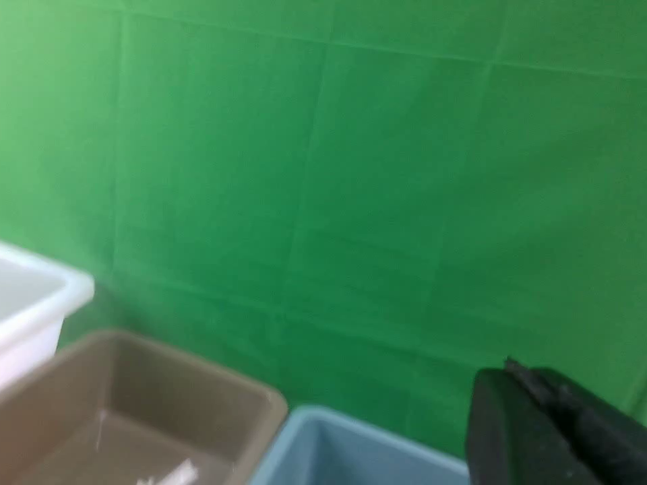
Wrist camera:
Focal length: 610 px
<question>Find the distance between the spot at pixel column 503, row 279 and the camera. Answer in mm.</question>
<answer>Looks like 542 millimetres.</answer>
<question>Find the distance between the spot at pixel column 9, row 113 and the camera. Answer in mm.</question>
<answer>Looks like 643 millimetres.</answer>
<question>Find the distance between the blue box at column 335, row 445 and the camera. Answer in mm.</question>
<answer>Looks like 609 millimetres.</answer>
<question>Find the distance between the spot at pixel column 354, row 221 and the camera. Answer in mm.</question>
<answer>Looks like 565 millimetres.</answer>
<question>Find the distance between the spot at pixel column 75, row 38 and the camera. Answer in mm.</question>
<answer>Looks like 592 millimetres.</answer>
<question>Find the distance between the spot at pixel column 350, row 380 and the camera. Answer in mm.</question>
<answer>Looks like 617 millimetres.</answer>
